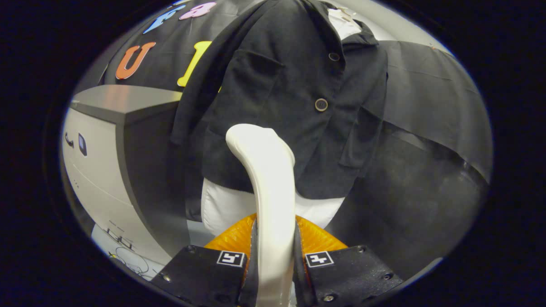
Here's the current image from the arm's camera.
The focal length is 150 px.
Give the pixel coordinates of the jacket.
=> 284,100
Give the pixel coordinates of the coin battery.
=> no coin battery in this image
